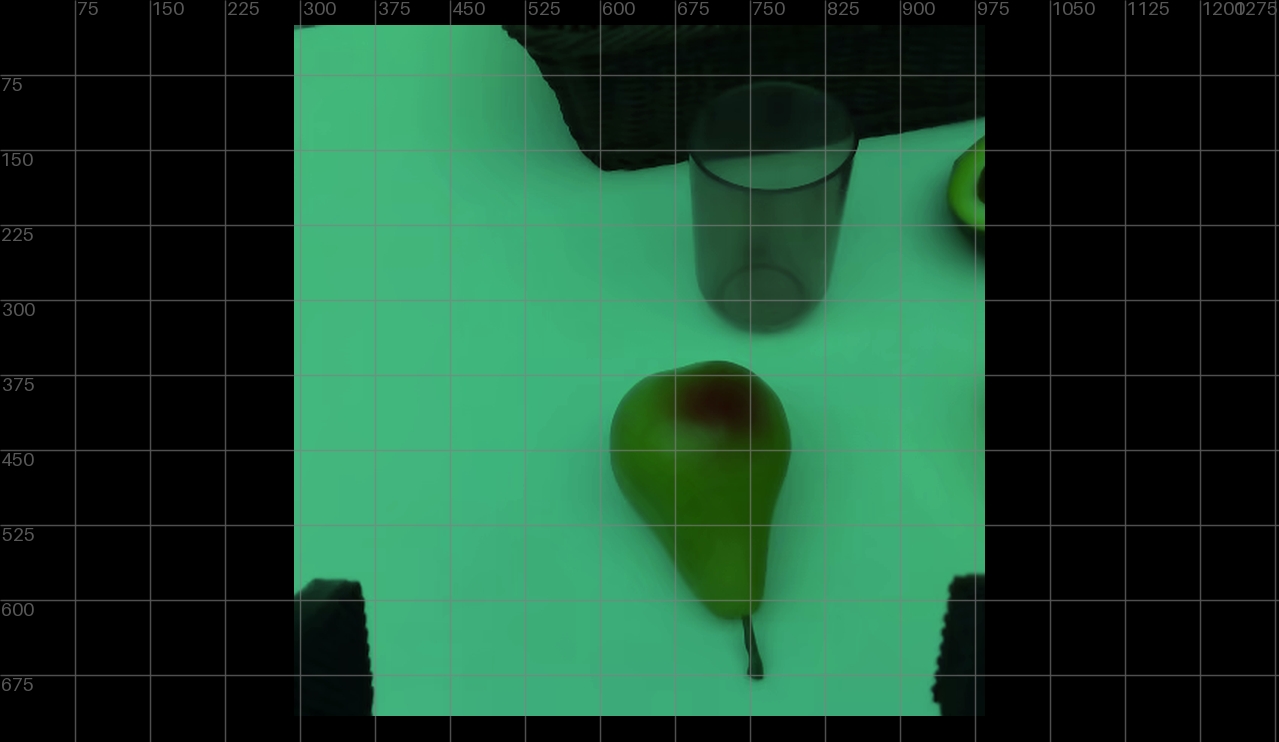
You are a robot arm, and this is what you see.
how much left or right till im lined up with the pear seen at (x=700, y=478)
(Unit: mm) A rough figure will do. Compared with the fingertips, the pear seen at (x=700, y=478) sits off to the side by 23 millimetres to the right.
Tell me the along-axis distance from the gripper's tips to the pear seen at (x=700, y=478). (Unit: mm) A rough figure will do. The remaining forward travel before the fingers are even with the pear seen at (x=700, y=478) is 191 millimetres.
